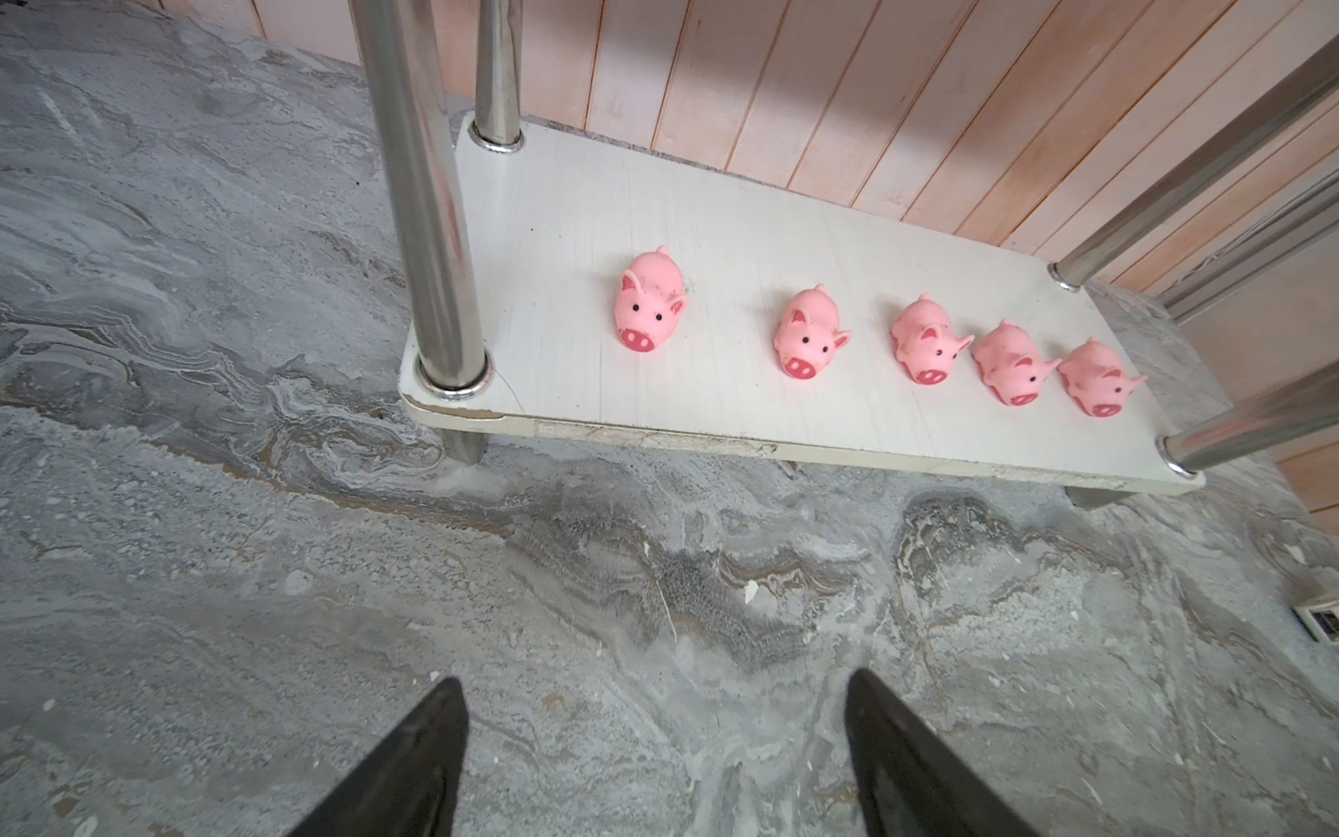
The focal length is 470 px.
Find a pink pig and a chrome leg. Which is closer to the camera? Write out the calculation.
Pink pig: at (648, 303), depth ≈ 21.2 cm
Chrome leg: at (397, 44), depth ≈ 9.2 cm
Comparison: 9.2 < 21.2
Answer: chrome leg
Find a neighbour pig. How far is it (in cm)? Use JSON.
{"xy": [1015, 370], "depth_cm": 27.6}
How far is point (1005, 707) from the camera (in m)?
0.266
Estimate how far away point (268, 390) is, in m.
0.236
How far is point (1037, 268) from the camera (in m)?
0.384
